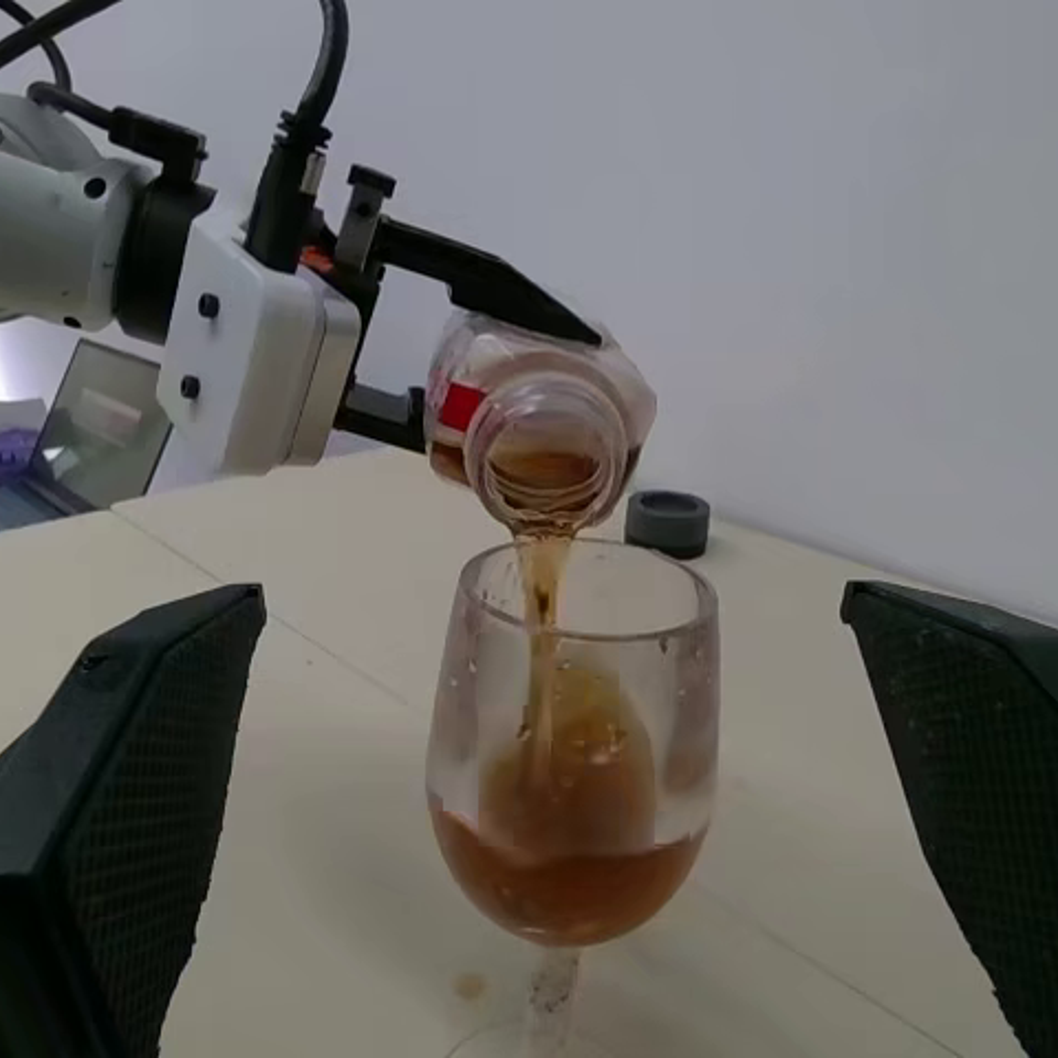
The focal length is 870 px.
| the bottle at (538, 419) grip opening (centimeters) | 5.6 |
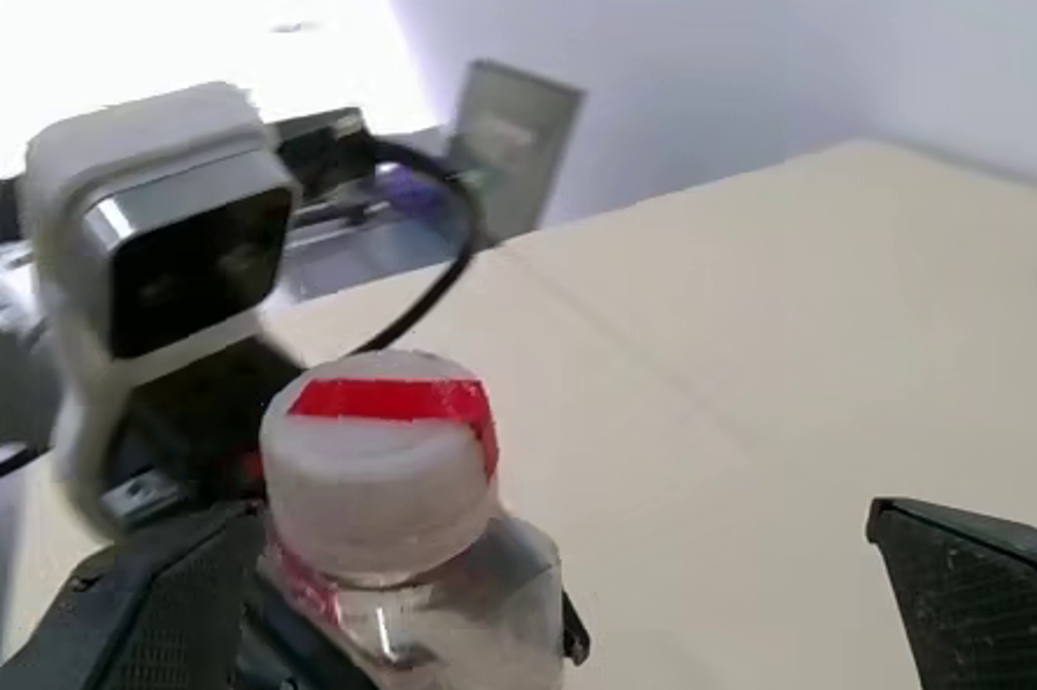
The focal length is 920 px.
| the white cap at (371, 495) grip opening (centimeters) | 3.6 |
